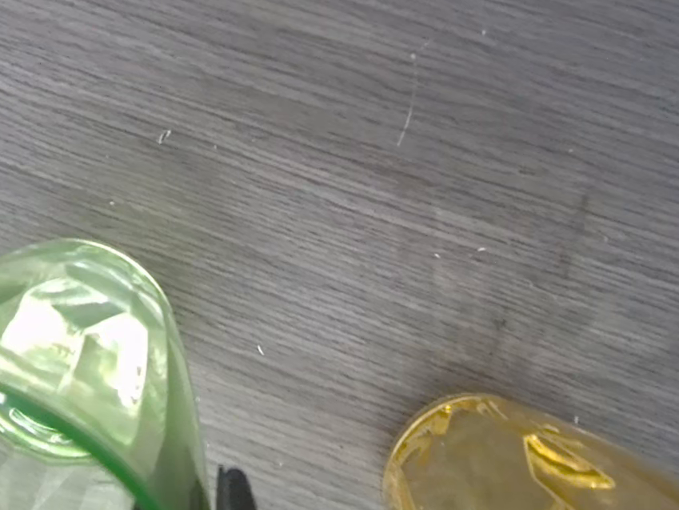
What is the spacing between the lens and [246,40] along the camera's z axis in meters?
0.175

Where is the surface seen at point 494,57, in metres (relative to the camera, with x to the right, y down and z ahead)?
(0.049, -0.063, 0.189)

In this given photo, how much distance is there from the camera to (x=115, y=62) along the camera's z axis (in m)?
0.168

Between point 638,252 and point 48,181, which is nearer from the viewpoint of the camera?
point 48,181

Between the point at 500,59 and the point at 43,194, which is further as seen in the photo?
the point at 500,59

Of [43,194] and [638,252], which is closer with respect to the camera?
[43,194]

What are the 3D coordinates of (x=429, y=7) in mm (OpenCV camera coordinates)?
(29, -78, 184)

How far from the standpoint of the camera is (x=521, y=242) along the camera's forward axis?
0.196 metres

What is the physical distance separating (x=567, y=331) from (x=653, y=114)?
0.236 ft

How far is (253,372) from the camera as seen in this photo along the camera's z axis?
186 millimetres

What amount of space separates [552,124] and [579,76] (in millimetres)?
17

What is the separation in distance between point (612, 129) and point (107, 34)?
172mm

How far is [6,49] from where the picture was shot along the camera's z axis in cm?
16.1

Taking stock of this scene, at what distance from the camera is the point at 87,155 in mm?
170

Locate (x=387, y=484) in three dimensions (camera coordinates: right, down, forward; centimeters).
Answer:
(1.3, 7.0, 19.4)

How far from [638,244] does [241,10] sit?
0.150 m

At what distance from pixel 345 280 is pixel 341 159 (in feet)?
0.126

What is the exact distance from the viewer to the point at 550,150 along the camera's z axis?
19.5cm

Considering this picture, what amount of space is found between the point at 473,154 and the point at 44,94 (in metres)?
0.148

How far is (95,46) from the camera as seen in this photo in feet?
0.547

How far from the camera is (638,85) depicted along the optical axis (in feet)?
0.649
